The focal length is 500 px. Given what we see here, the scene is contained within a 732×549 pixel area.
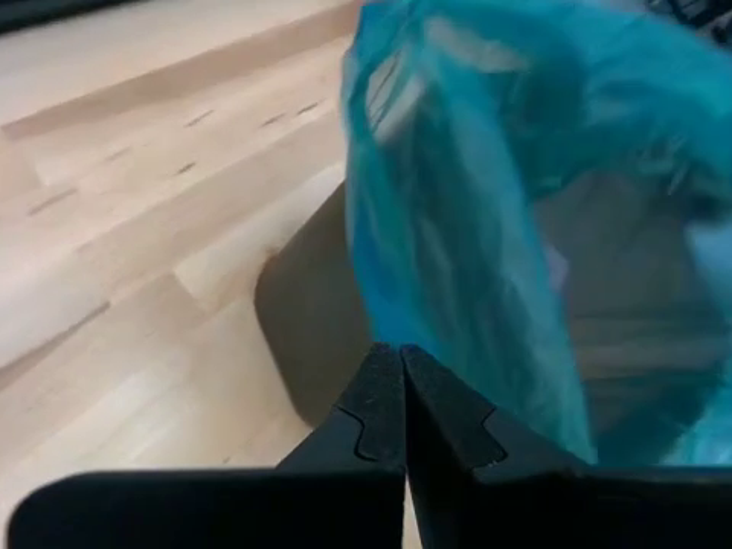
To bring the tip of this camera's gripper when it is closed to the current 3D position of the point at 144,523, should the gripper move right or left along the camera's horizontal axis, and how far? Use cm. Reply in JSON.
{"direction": "left", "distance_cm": 2.4}

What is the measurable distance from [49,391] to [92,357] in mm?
30

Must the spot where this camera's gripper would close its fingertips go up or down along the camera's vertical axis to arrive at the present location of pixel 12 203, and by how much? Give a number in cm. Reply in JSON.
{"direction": "up", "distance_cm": 6.5}

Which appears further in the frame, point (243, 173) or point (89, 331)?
point (243, 173)

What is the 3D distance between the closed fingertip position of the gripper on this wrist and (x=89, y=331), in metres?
0.27

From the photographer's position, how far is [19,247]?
29.9 cm

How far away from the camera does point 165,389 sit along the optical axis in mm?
330

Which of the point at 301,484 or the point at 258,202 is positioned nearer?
the point at 301,484

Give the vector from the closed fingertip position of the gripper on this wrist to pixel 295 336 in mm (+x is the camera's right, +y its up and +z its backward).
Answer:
(-58, -23, -234)

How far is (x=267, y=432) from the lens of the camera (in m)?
0.36

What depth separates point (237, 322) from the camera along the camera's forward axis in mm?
369

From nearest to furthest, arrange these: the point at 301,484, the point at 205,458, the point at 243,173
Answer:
the point at 301,484 < the point at 205,458 < the point at 243,173

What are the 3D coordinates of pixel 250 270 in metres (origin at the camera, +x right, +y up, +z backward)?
(-0.090, 0.003, -0.384)

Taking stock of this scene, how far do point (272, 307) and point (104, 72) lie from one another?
20.9 cm

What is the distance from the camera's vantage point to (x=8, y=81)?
31.5cm

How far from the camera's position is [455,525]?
0.07 metres

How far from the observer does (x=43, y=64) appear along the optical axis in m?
0.33

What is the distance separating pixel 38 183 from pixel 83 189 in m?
0.03

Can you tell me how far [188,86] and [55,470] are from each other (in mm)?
287

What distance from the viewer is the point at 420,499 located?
0.08m

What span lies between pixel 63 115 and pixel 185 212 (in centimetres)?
10.1

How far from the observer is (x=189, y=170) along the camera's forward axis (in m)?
0.37

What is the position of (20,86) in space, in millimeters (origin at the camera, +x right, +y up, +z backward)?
(-228, 124, -319)

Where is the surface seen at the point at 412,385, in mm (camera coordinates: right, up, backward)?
(8, -19, -83)

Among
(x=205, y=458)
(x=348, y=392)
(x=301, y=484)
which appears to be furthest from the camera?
(x=205, y=458)

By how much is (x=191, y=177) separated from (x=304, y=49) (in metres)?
0.18
